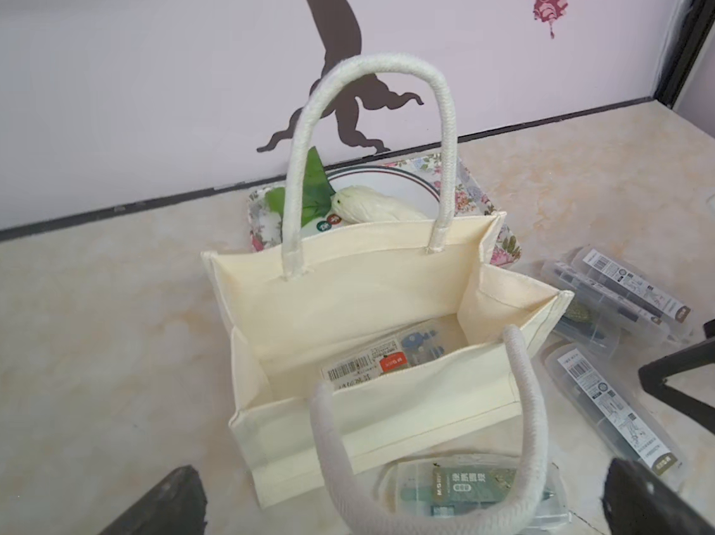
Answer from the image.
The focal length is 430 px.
Looking down the gripper's axis, the fingertips are behind the canvas bag seen at x=316, y=295 by 23.6 cm.
I need to move sideways to line up with the canvas bag seen at x=316, y=295, and the move is 6.8 cm left.
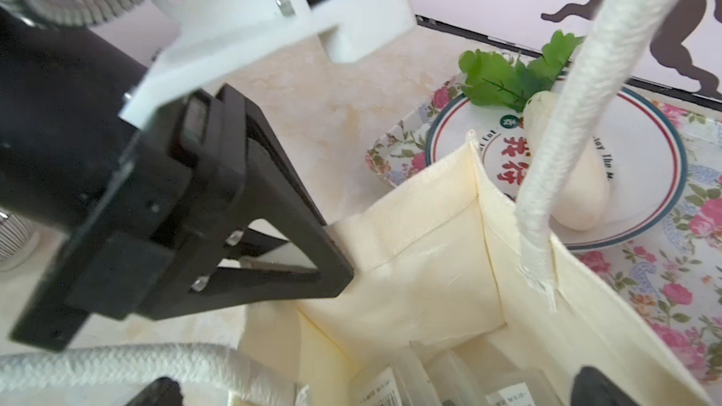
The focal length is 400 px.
Looking down the gripper's axis, the fingertips are behind the plate seen at x=639, y=141 by 24.4 cm.
I need to move sideways to line up with the plate seen at x=639, y=141, and the move is 21.2 cm right.
